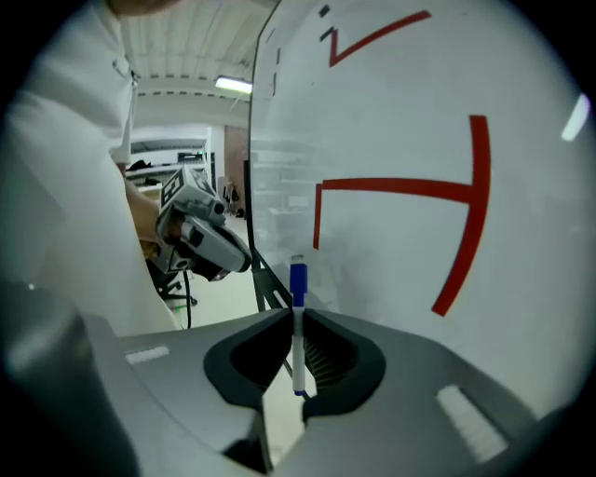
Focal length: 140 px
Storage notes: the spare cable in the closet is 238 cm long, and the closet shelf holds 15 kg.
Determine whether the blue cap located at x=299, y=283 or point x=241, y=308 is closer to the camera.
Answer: the blue cap located at x=299, y=283
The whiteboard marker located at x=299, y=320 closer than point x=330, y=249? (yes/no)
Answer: Yes.
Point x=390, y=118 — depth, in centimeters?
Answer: Estimated at 7.2 centimeters.
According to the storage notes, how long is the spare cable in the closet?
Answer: The spare cable is 238 cm long.
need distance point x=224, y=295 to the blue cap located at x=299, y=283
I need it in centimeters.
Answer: Close to 159.1 centimeters.
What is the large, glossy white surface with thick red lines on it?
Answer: It appears to be a whiteboard.
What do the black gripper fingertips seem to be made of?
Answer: They seem to be made of rubber or a soft plastic.
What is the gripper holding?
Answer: A white and blue marker
